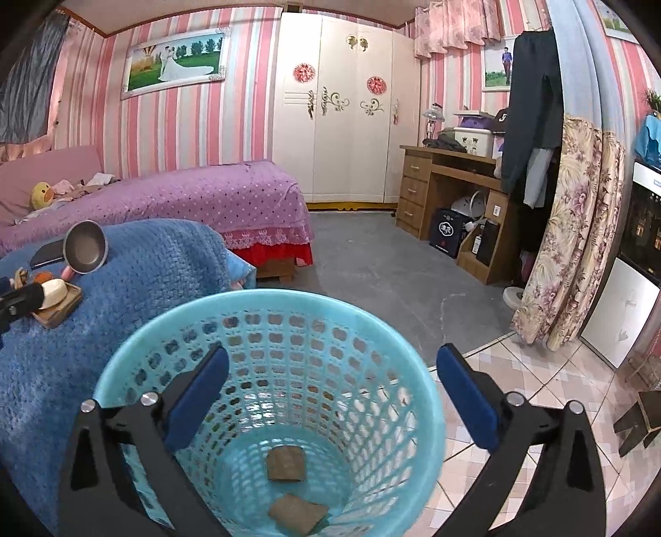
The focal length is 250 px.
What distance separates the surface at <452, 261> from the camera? 1.595 m from the camera.
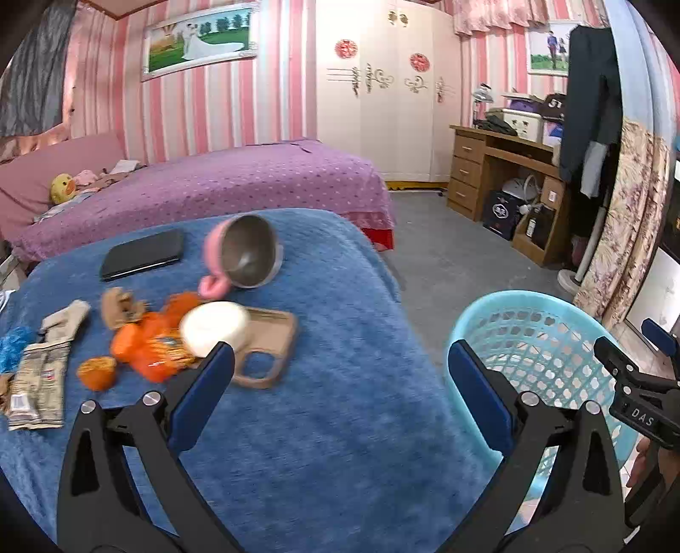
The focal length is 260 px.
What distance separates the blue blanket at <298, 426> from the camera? 0.146 m from the camera.
